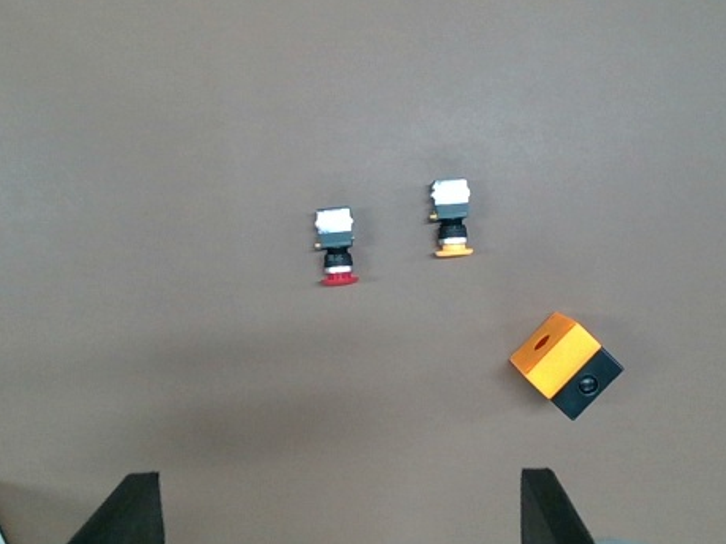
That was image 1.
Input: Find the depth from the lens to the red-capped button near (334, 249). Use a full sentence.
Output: In this image, the depth of the red-capped button near (334, 249) is roughly 62.1 centimeters.
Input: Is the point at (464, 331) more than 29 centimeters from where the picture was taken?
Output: Yes
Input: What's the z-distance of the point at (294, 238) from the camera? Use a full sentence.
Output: Judging by eye, the point at (294, 238) is 64.3 centimeters from the camera.
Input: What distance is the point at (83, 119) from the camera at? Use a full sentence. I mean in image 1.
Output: The point at (83, 119) is at a depth of 63.6 centimeters.
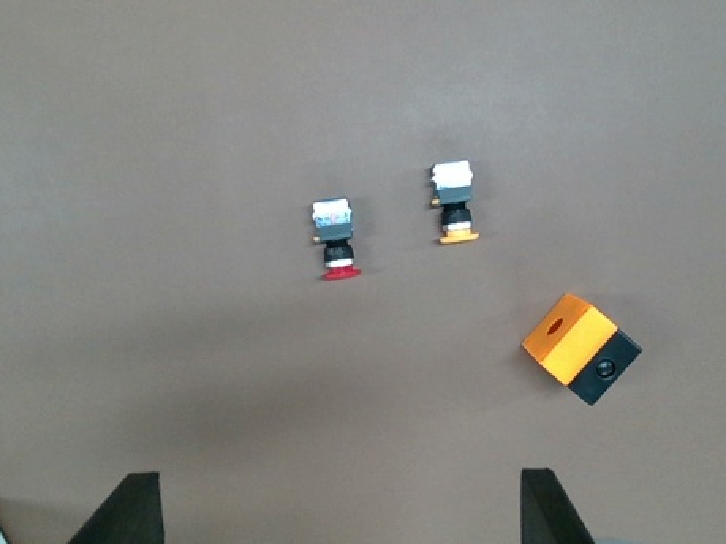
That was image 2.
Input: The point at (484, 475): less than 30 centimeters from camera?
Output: No
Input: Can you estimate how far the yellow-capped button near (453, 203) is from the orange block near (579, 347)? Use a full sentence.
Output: From the orange block near (579, 347) to the yellow-capped button near (453, 203) it is 17.7 centimeters.
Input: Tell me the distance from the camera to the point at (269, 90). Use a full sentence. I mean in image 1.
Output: The depth of the point at (269, 90) is 62.9 centimeters.
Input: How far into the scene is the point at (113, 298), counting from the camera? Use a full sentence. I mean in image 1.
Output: Relative to the camera, the point at (113, 298) sits at a depth of 65.3 centimeters.
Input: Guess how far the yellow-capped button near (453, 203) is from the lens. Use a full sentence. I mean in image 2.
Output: The distance between the camera and the yellow-capped button near (453, 203) comes out to 58.3 centimeters.
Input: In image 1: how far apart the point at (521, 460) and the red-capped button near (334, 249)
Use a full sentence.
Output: As the crow flies, the point at (521, 460) to the red-capped button near (334, 249) is 30.6 centimeters.
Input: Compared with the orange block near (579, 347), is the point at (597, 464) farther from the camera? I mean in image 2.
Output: Yes
